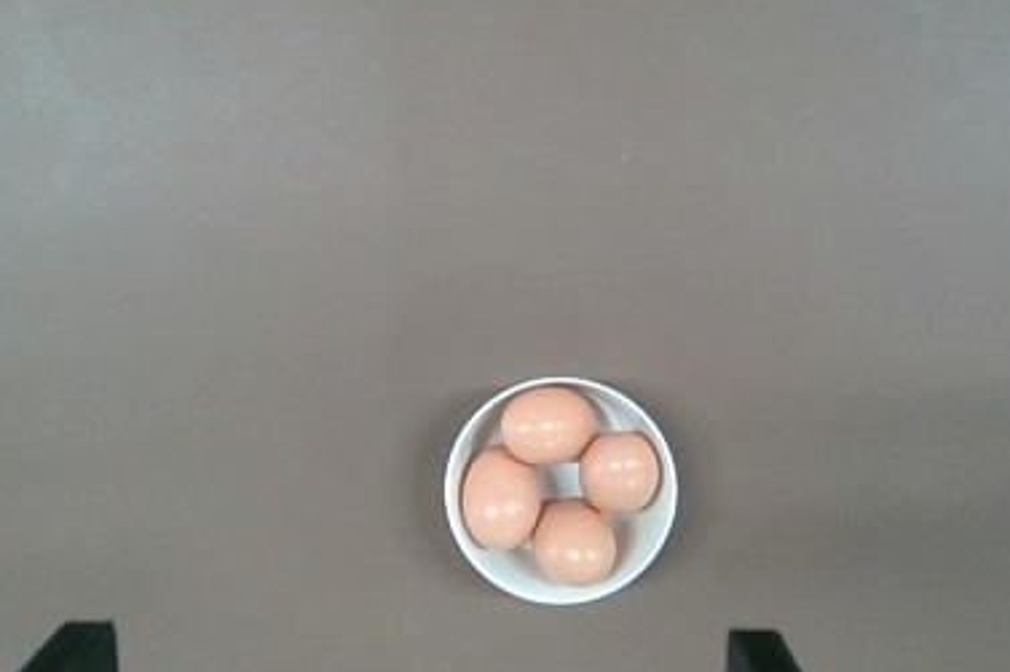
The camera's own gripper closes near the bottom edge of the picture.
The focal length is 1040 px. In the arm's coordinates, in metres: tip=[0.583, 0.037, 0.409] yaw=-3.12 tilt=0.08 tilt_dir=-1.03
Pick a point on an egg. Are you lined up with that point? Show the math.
Egg: pixel (550, 418)
Going straight down, the gripper lands at: (503, 348)
Error right in the image ≈ 0.025 m
Error up in the image ≈ -0.032 m
Image right, in the arm's axes = (cos(yaw), sin(yaw)) = (cos(-3.12), sin(-3.12)) = (-1.000, -0.022)
Image up, in the arm's axes = (-sin(yaw), cos(yaw)) = (0.022, -1.000)
Move = error right · image right + error up · image up = 0.025 · (-1.000, -0.022) + (-0.032) · (0.022, -1.000) = (-0.026, 0.031) m
Goal = tip + move = (0.583, 0.037) + (-0.026, 0.031) = (0.557, 0.068) m
Length of the move = √((-0.026)² + 0.031²) = 0.040 m
Lined up (within 0.02 m)? 0.040 ≥ 0.02, so no
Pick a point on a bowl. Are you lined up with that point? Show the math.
Bowl: pixel (513, 571)
Going straight down, the gripper lands at: (503, 348)
Error right in the image ≈ 0.005 m
Error up in the image ≈ -0.114 m
Image right, in the arm's axes = (cos(yaw), sin(yaw)) = (cos(-3.12), sin(-3.12)) = (-1.000, -0.022)
Image up, in the arm's axes = (-sin(yaw), cos(yaw)) = (0.022, -1.000)
Move = error right · image right + error up · image up = 0.005 · (-1.000, -0.022) + (-0.114) · (0.022, -1.000) = (-0.008, 0.114) m
Goal = tip + move = (0.583, 0.037) + (-0.008, 0.114) = (0.575, 0.151) m
Length of the move = √((-0.008)² + 0.114²) = 0.114 m
Lined up (within 0.02 m)? 0.114 ≥ 0.02, so no
